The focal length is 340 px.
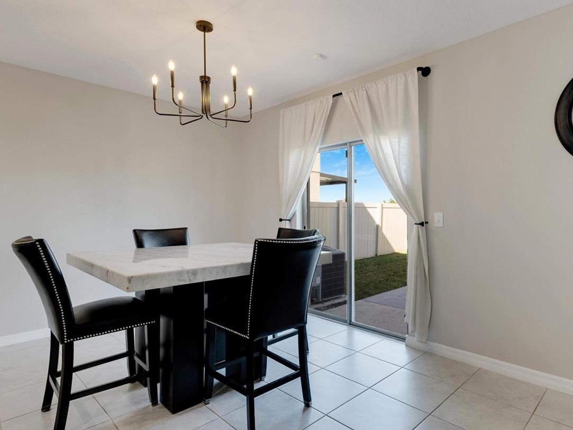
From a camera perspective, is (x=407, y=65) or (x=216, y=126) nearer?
(x=407, y=65)

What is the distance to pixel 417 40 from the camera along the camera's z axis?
2.60 m

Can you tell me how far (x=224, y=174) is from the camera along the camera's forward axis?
4873 millimetres

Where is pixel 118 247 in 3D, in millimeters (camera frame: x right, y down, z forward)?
(-1794, 346, 3962)

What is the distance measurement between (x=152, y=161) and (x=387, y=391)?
3473 millimetres

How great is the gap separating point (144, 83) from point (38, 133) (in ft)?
3.55

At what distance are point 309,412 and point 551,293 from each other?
1.76 metres

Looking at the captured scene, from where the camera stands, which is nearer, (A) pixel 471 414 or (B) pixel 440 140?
(A) pixel 471 414

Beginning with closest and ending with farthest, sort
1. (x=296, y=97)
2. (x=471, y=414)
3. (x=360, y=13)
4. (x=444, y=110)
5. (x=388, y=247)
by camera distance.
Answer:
1. (x=471, y=414)
2. (x=360, y=13)
3. (x=444, y=110)
4. (x=388, y=247)
5. (x=296, y=97)

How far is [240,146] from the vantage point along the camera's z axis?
5008 millimetres

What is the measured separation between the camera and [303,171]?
3.94m

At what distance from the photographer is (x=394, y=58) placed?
294 centimetres

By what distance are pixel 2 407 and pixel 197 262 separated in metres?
1.50

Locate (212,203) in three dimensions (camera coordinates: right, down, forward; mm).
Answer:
(-968, -161, 4773)

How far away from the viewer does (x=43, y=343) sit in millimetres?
3378

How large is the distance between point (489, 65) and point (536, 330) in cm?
195

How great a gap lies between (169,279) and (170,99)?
3.32 metres

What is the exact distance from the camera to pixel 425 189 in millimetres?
2847

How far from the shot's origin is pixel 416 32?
2473 mm

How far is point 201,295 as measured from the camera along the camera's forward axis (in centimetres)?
216

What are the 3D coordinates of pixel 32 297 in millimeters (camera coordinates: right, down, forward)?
(-2348, 762, 3515)

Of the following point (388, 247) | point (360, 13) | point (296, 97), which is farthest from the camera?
point (296, 97)

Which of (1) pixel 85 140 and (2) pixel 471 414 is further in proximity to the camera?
(1) pixel 85 140
